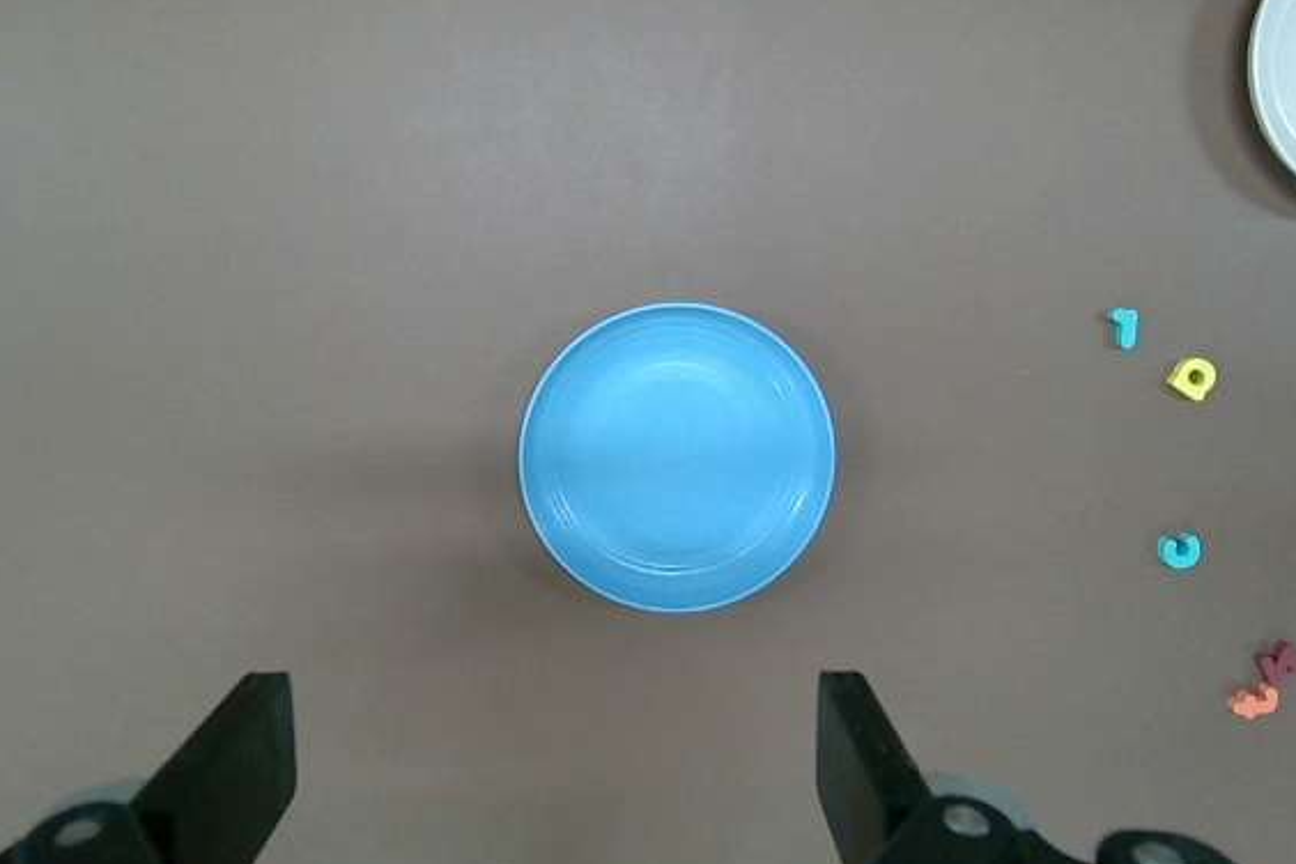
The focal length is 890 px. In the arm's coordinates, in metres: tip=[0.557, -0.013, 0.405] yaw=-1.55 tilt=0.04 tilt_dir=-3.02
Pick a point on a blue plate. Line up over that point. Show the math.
Blue plate: at (679, 456)
Spot straight below the gripper: (595, 369)
Error right in the image ≈ 0.053 m
Error up in the image ≈ -0.057 m
Image right, in the arm's axes = (cos(yaw), sin(yaw)) = (cos(-1.55), sin(-1.55)) = (0.021, -1.000)
Image up, in the arm's axes = (-sin(yaw), cos(yaw)) = (1.000, 0.021)
Move = error right × image right + error up × image up = 0.053 × (0.021, -1.000) + (-0.057) × (1.000, 0.021) = (-0.056, -0.054) m
Target = tip + move = (0.557, -0.013) + (-0.056, -0.054) = (0.501, -0.067) m
Distance to move = √((-0.056)² + (-0.054)²) = 0.078 m
Lined up to begin with (within 0.02 m)? 0.078 ≥ 0.02, so no
